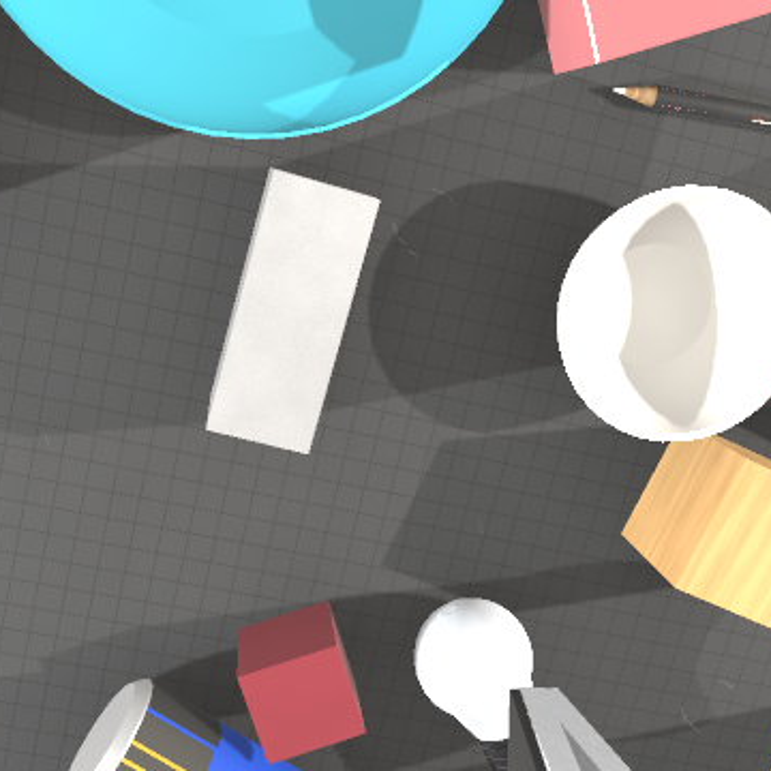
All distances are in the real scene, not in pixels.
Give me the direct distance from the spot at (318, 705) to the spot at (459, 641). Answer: 5.5 centimeters
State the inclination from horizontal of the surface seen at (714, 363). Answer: 48°
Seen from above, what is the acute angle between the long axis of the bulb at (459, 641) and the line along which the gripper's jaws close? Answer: 64°
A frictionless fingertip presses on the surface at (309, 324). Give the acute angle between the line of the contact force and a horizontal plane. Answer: 90°
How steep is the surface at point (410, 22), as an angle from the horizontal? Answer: 22°
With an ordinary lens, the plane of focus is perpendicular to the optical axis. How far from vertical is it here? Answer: 75°
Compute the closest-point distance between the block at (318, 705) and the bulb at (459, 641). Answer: 2.4 centimeters
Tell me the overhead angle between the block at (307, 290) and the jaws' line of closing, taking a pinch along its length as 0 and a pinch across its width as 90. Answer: 74°
